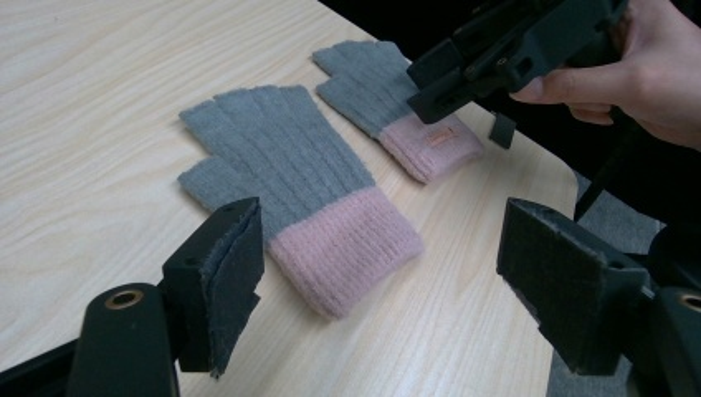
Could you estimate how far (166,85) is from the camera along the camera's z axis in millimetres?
236

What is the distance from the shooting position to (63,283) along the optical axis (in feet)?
0.507

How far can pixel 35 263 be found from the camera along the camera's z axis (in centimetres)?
15.5

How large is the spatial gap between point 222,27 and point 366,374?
0.907 ft

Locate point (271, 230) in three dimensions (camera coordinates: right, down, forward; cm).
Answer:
(-3.9, 1.7, 18.1)

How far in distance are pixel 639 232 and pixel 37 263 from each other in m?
1.785

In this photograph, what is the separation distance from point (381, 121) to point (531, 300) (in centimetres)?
19.7

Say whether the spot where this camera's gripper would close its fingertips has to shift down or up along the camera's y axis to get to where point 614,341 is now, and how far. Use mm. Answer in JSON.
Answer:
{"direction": "down", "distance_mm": 22}

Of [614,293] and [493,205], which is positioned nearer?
[614,293]

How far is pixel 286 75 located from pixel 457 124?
140 mm

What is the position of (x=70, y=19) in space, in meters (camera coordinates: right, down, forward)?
(-0.190, -0.122, 0.243)

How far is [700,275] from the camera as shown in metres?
0.243

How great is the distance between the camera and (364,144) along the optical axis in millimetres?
263

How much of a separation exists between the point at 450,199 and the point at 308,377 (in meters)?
0.155

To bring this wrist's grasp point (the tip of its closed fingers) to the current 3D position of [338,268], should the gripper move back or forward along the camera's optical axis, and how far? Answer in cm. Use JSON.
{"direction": "forward", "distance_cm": 6.5}

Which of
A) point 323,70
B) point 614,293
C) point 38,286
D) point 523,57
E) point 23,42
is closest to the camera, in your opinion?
point 614,293

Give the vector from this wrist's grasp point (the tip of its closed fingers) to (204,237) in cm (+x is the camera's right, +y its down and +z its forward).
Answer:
(-4.2, 0.2, -3.5)

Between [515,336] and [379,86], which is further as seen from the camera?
[379,86]

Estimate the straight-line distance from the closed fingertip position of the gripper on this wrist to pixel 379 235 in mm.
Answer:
86

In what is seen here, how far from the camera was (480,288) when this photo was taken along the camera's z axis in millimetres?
222

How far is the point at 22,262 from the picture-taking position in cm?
15.4

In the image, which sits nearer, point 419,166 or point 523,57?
point 523,57

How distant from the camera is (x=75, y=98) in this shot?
209 millimetres

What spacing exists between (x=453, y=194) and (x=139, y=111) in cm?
21.6

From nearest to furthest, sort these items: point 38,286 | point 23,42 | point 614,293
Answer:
point 614,293
point 38,286
point 23,42

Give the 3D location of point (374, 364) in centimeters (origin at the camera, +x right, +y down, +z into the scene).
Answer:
(1.3, 8.2, 17.6)

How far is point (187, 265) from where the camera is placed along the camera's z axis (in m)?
0.068
